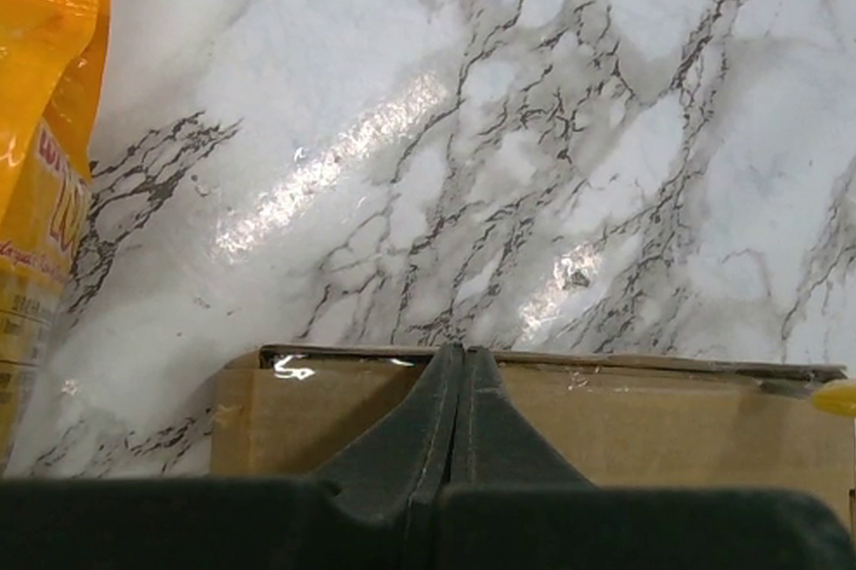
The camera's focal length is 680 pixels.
The orange snack packet seen at (6, 115) closer than 5 cm to the fingertips? Answer yes or no.
=> No
